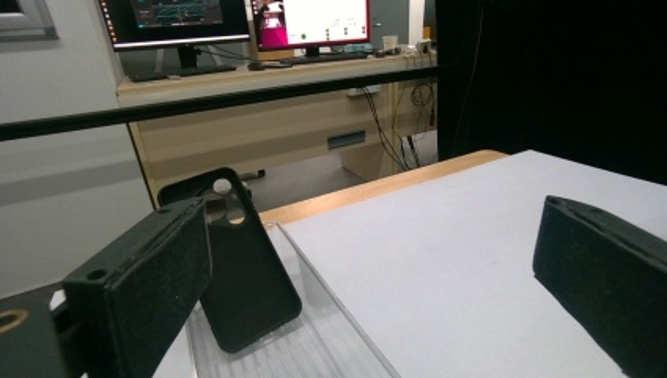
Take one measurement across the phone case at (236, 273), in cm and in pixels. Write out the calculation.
Physical size ≈ 16.4 cm
Endpoints: (192, 177), (265, 334)
Apparent size = sqrt((265 - 192)^2 + (334 - 177)^2) = 173 px
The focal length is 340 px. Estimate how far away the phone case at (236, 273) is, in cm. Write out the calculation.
Depth = focal length * physical size / apparent size = 340 * 16.4 / 173 = 32.2 cm
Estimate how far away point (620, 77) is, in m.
1.058
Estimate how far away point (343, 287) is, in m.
0.361
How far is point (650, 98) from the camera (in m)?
0.990
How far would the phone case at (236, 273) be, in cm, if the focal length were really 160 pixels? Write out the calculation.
Depth = focal length * physical size / apparent size = 160 * 16.4 / 173 = 15.2 cm
